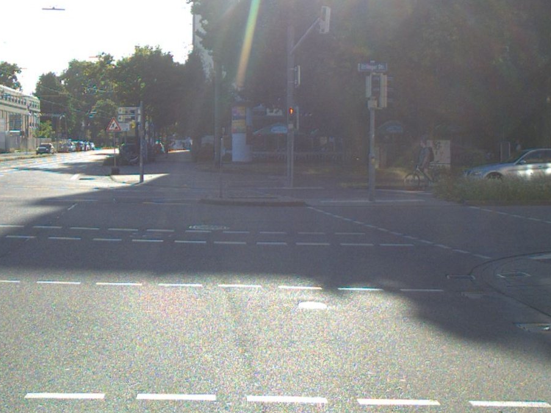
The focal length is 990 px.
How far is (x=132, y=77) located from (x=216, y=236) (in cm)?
6110

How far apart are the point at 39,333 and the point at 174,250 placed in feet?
22.2

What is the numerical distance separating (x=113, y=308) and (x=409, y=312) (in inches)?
115

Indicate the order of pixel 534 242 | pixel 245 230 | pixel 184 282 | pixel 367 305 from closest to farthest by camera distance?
pixel 367 305
pixel 184 282
pixel 534 242
pixel 245 230

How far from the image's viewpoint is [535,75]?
5020cm

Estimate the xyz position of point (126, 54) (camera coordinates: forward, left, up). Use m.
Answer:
(76.62, 11.76, 11.38)

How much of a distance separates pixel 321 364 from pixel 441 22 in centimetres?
3630

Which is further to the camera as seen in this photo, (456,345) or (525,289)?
(525,289)

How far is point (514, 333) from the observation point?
29.6 ft

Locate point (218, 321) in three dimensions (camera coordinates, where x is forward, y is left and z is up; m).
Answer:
(9.13, 0.52, -1.00)

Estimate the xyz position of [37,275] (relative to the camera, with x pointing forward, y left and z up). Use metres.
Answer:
(11.75, 2.86, -0.79)

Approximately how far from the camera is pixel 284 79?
45213mm

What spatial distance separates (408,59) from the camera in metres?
43.4

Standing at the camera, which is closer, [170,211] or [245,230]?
[245,230]

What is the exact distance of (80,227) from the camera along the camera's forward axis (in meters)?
18.0

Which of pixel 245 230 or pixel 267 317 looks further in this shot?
pixel 245 230

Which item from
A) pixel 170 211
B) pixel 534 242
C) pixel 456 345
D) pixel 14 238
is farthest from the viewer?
pixel 170 211

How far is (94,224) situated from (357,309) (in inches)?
383

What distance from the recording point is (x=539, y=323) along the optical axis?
9.56 m

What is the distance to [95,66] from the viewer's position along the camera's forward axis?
77.5m

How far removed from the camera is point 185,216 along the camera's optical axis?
2104 centimetres

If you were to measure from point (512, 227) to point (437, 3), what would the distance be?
24.7 m

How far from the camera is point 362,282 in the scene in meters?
12.0
